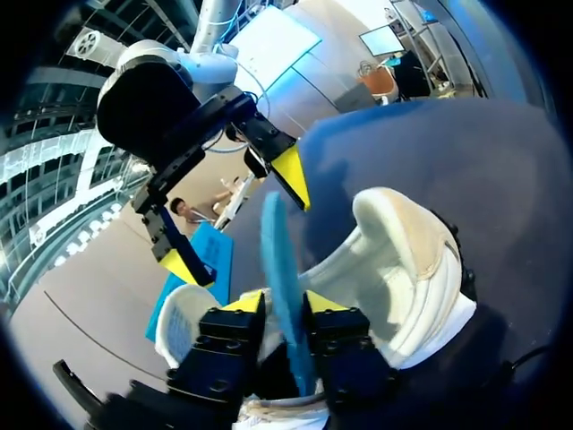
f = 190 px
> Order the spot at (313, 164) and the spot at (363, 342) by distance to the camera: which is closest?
the spot at (363, 342)
